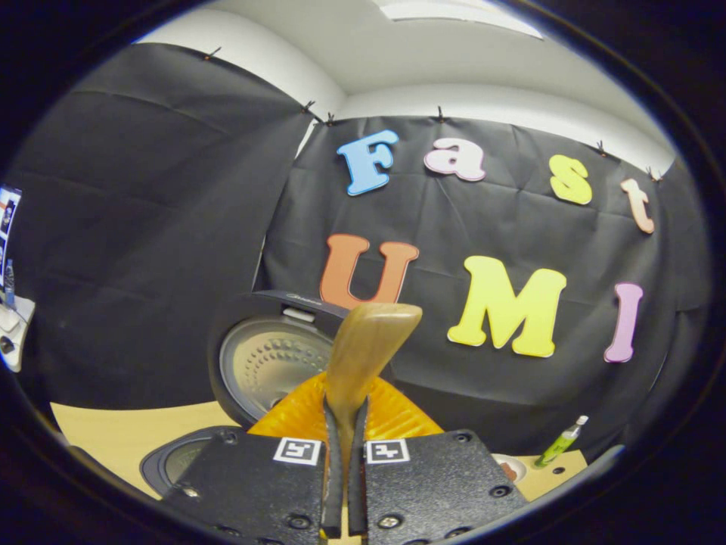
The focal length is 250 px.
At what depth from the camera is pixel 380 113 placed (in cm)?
154.4

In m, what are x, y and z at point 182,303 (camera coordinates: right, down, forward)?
(-0.575, 0.111, 0.627)

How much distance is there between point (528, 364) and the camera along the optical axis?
0.547 meters

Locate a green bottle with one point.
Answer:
[560,443]

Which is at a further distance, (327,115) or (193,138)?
(327,115)

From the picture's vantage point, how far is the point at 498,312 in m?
0.630

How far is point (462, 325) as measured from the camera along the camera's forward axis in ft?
2.147

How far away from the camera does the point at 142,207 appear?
1.596 ft

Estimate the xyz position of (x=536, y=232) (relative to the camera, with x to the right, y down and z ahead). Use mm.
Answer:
(573, -147, 642)

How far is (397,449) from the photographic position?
0.202 feet

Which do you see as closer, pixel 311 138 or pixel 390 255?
pixel 390 255

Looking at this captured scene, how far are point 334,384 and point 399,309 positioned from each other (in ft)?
0.160

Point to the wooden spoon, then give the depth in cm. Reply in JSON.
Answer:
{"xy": [367, 352], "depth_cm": 9.8}

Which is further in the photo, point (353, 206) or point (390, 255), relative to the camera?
point (353, 206)

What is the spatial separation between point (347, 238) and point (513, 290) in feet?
1.879

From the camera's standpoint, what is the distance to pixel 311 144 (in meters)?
0.961

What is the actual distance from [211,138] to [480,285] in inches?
41.10

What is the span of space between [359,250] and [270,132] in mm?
664

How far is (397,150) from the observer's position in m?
0.869
